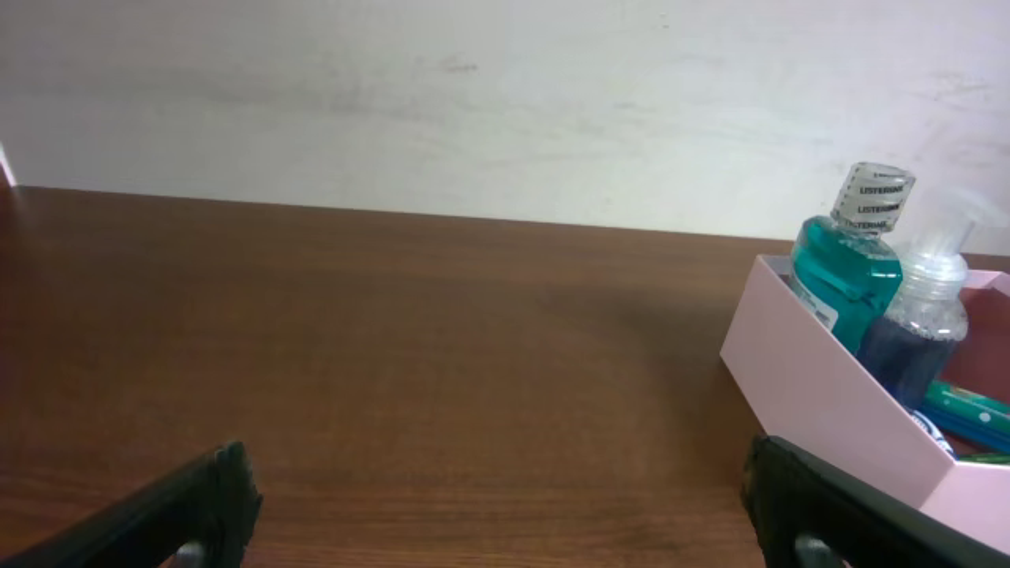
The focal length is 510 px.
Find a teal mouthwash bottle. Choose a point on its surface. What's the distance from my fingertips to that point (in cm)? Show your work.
Where the fingertips would meet: pixel (501, 466), depth ≈ 9.5 cm
Teal mouthwash bottle: pixel (846, 267), depth ≈ 30.1 cm
Forward = object depth - fingertip depth = 30.1 - 9.5 = 20.6 cm
Right of the fingertips ≈ 20.2 cm
Down from the fingertips ≈ -4.4 cm
Total distance = sqrt(forward^2 + right^2 + down^2) = sqrt(20.6^2 + 20.2^2 + (-4.4)^2) = 29.2 cm
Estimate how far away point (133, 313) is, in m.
0.409
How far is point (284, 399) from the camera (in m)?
0.340
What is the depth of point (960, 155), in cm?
59.3
